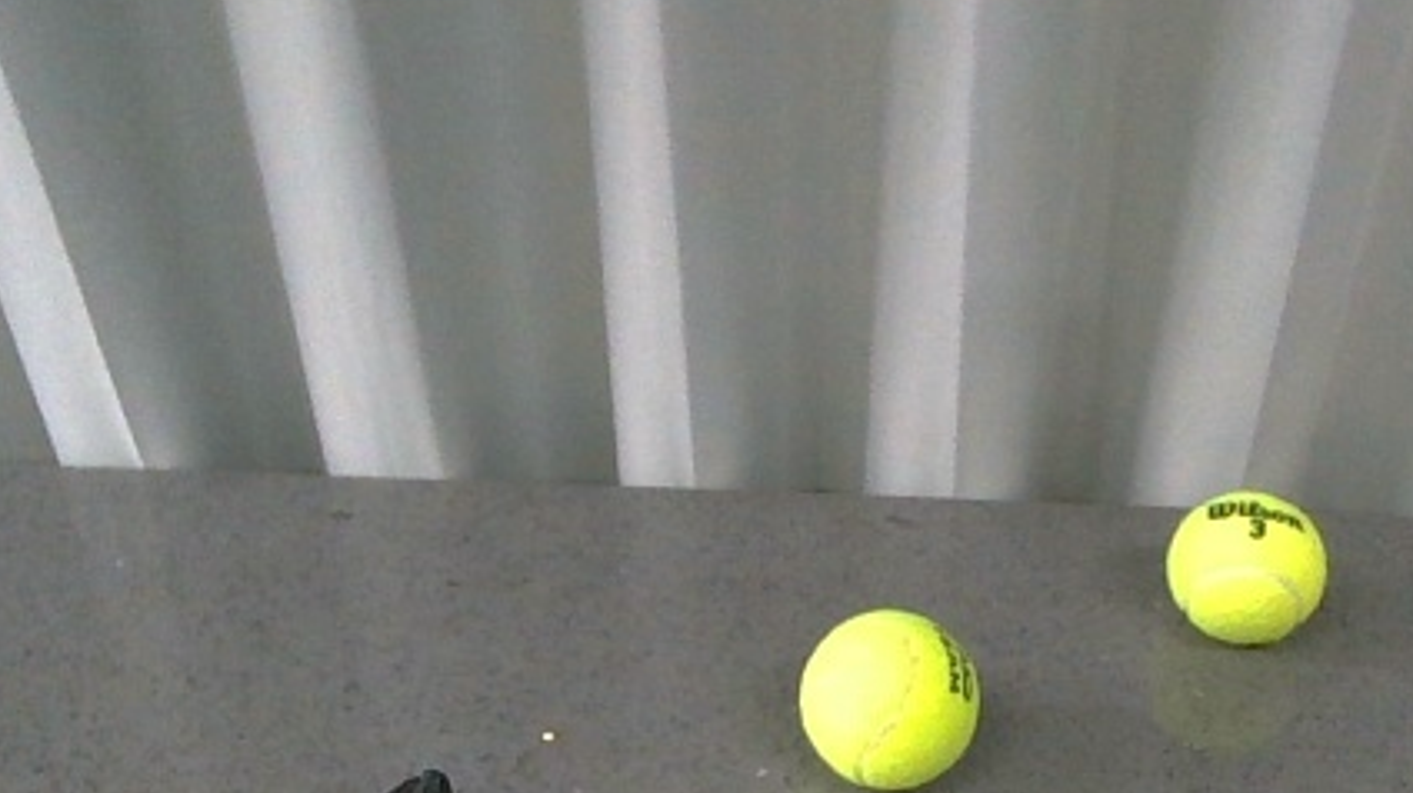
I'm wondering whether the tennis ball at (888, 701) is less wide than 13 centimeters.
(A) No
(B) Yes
(B) Yes
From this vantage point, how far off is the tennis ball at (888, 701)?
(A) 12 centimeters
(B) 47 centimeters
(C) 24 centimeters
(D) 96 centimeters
(B) 47 centimeters
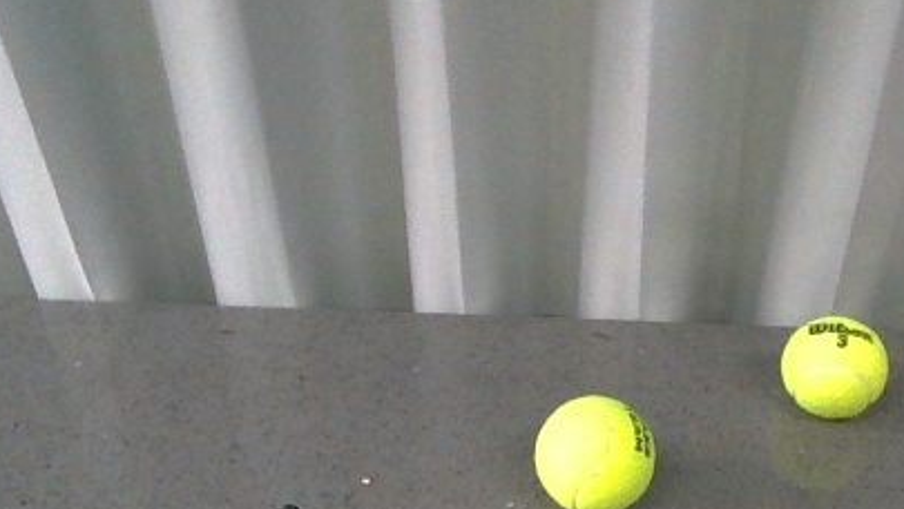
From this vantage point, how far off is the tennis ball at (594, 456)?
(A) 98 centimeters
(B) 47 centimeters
(B) 47 centimeters
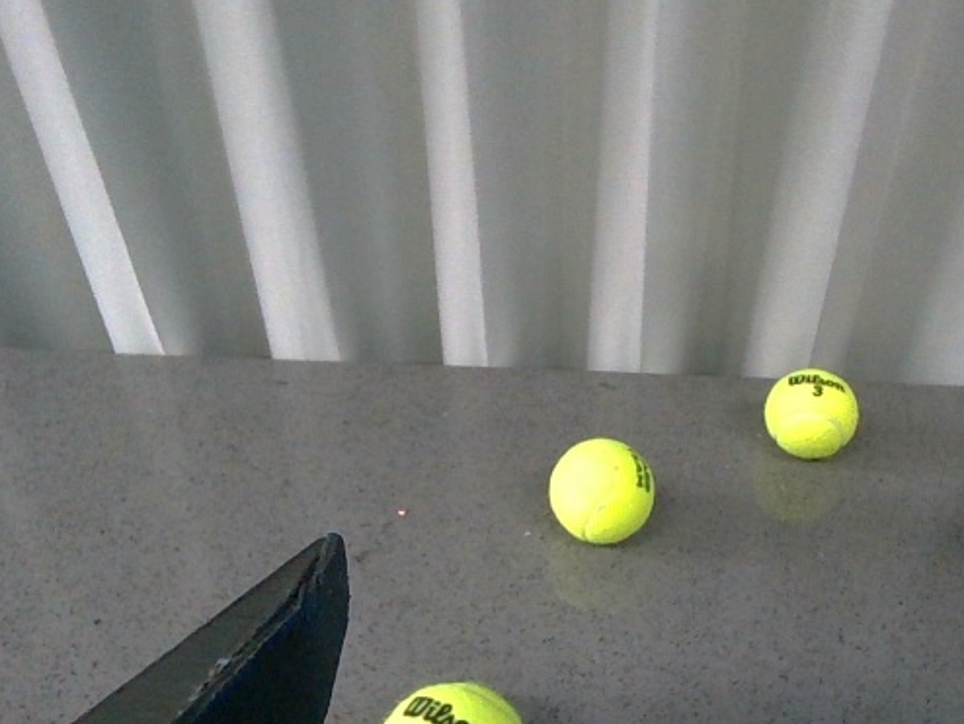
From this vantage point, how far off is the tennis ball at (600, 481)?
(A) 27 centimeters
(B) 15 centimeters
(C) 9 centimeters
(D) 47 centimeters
(D) 47 centimeters
